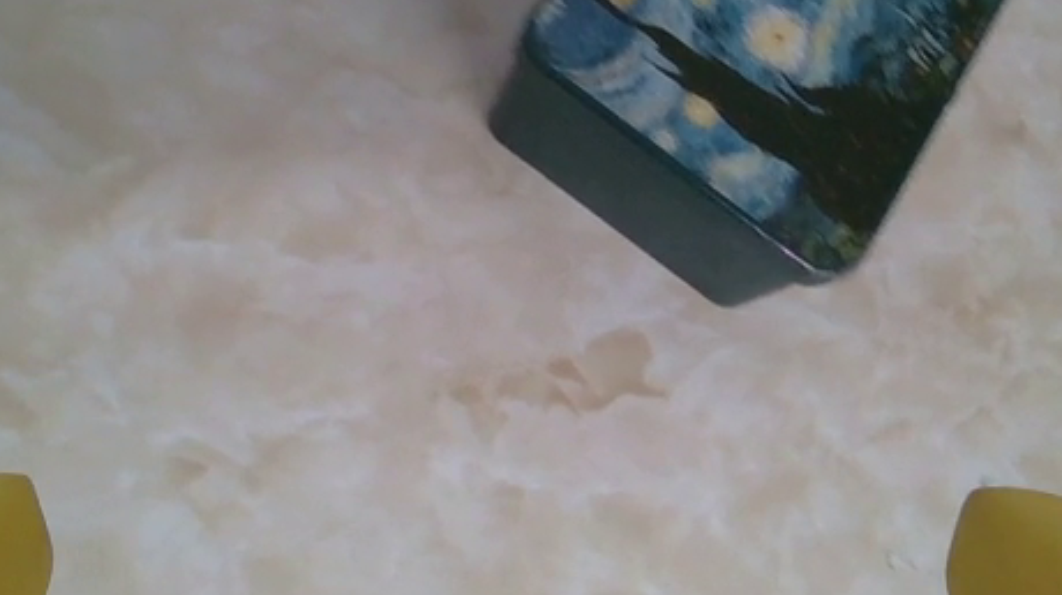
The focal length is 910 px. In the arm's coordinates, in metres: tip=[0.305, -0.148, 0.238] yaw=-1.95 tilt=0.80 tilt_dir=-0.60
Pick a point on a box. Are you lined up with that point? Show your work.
Box: at (746, 56)
Spot straight below the gripper: (350, 508)
Offset right in the image ≈ 0.114 m
Offset up in the image ≈ 0.139 m
Image right, in the arm's axes = (cos(yaw), sin(yaw)) = (cos(-1.95), sin(-1.95)) = (-0.370, -0.929)
Image up, in the arm's axes = (-sin(yaw), cos(yaw)) = (0.929, -0.370)
Move = offset right · image right + offset up · image up = 0.114 · (-0.370, -0.929) + 0.139 · (0.929, -0.370) = (0.087, -0.157) m
New position = tip + move = (0.305, -0.148) + (0.087, -0.157) = (0.392, -0.305) m
Distance to move = √(0.087² + (-0.157)²) = 0.179 m
Lined up (within 0.02 m)? 0.179 ≥ 0.02, so no
